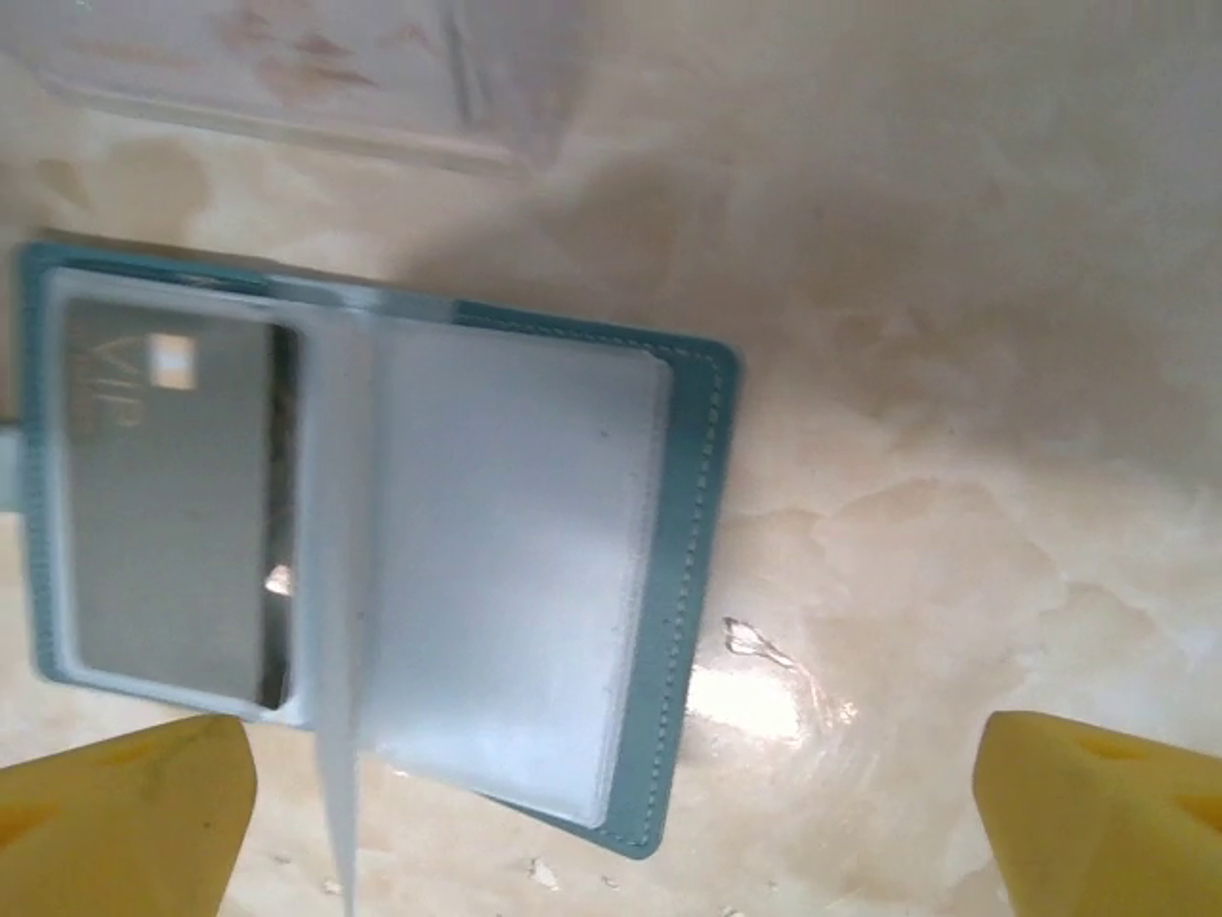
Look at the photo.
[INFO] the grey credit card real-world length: 3.2 inches
